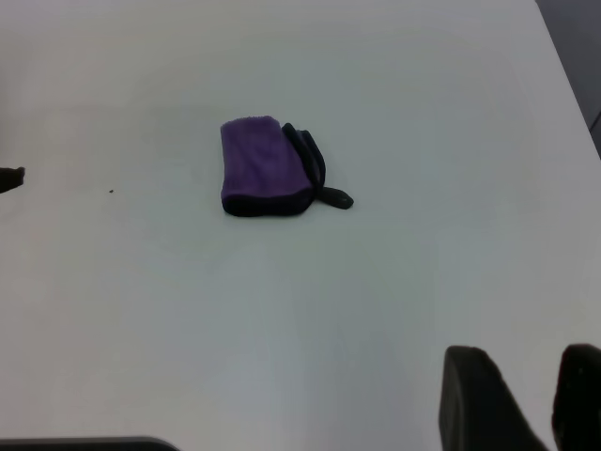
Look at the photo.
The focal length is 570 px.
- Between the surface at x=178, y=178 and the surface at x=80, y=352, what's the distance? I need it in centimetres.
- 20.0 centimetres
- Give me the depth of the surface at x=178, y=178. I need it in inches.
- 23.6 inches
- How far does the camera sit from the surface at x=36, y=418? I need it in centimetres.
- 46.5 centimetres
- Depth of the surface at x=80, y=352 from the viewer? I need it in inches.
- 19.5 inches
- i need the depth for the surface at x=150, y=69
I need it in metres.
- 0.687 metres
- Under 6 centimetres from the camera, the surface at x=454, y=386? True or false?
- false
